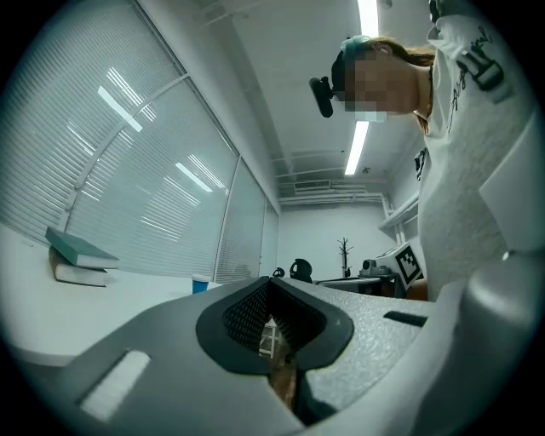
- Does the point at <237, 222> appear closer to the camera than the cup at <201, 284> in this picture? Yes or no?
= No
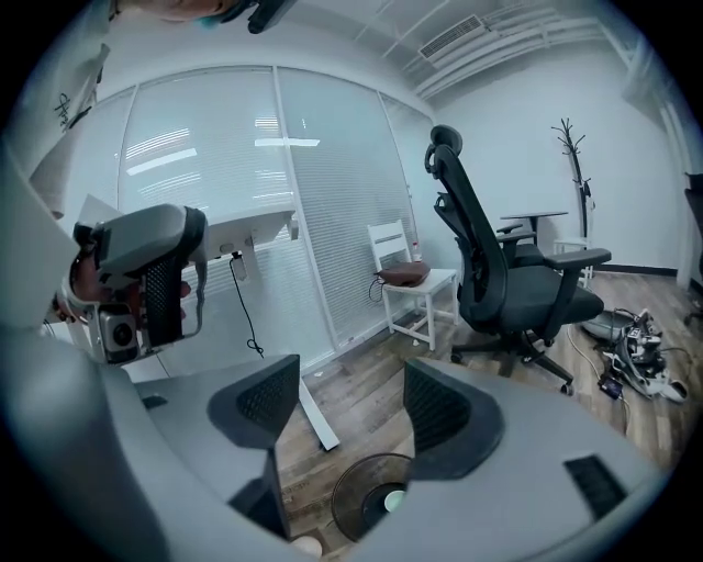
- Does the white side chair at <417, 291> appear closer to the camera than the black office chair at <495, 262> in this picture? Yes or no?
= No
